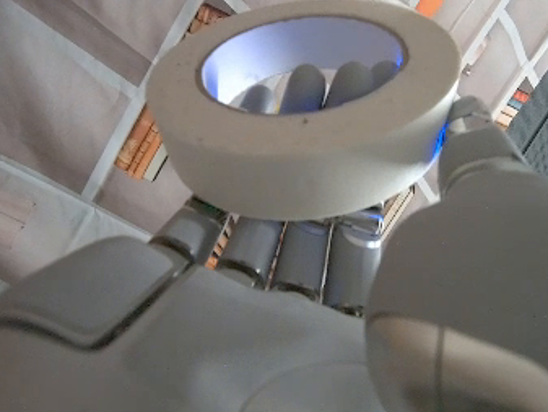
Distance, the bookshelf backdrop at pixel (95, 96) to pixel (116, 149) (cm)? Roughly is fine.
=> roughly 7 cm
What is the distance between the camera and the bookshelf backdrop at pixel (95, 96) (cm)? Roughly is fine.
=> 56 cm from the camera.
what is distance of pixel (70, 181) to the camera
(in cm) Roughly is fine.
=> Roughly 59 cm.
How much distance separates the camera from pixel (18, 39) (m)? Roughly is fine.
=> Depth: 0.52 m.
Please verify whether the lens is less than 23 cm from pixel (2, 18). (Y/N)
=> N
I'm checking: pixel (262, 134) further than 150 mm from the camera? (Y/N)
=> N
